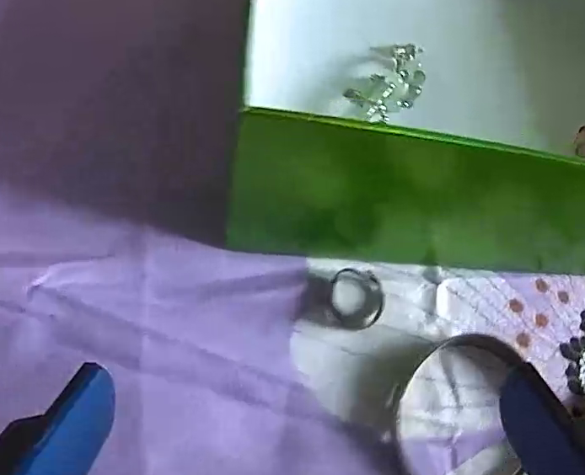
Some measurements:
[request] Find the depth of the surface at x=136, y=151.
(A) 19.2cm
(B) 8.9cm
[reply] A
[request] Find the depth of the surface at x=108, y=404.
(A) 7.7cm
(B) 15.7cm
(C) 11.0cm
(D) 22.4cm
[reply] C
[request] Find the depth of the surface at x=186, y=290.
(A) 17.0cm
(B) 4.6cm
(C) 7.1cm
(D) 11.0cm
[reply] A
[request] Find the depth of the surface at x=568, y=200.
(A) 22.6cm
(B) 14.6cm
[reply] B
